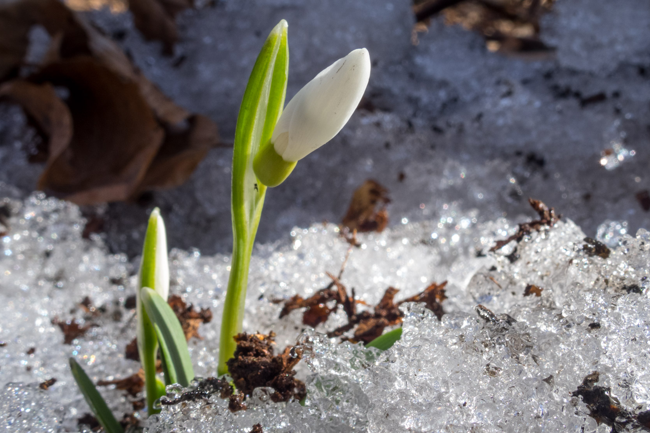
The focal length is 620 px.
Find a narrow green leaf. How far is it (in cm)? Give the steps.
Pixel: (159, 283)
Endpoints: (148, 412), (156, 207)
Size in the image = √((156 - 148)² + (412 - 207)²) = 205 px
Actual size ≈ 3.9 cm
Distance from the camera = focal length · actual size / size in the image = 620 · 3.9 / 205 = 11.8 cm
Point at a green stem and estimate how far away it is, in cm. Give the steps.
Pixel: (247, 181)
Endpoints: (220, 375), (283, 20)
Size in the image = √((283 - 220)² + (375 - 20)²) = 361 px
Actual size ≈ 6.3 cm
Distance from the camera = focal length · actual size / size in the image = 620 · 6.3 / 361 = 10.8 cm
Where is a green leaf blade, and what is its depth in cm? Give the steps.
Pixel: (169, 337)
Endpoints: (148, 287), (188, 385)
Size in the image = √((188 - 148)² + (385 - 287)²) = 106 px
Actual size ≈ 1.9 cm
Distance from the camera = focal length · actual size / size in the image = 620 · 1.9 / 106 = 11.1 cm
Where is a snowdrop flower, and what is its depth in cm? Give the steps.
Pixel: (314, 116)
Endpoints: (259, 180), (367, 51)
Size in the image = √((367 - 259)² + (180 - 51)²) = 168 px
Actual size ≈ 2.7 cm
Distance from the camera = focal length · actual size / size in the image = 620 · 2.7 / 168 = 10.0 cm
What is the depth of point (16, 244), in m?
0.176
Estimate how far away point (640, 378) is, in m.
0.104
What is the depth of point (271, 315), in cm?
14.6
